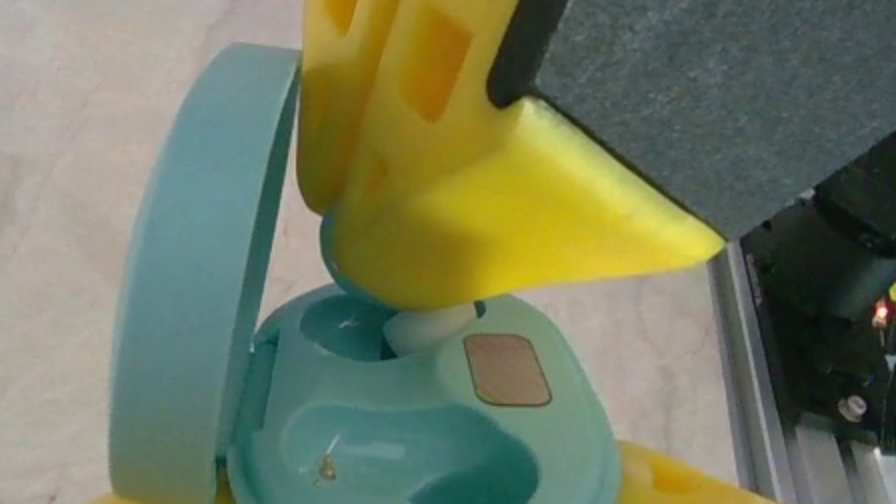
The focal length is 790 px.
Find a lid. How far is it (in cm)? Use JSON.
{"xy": [213, 201], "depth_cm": 6.2}
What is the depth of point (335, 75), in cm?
9.2
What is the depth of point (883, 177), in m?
0.382
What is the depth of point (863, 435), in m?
0.398
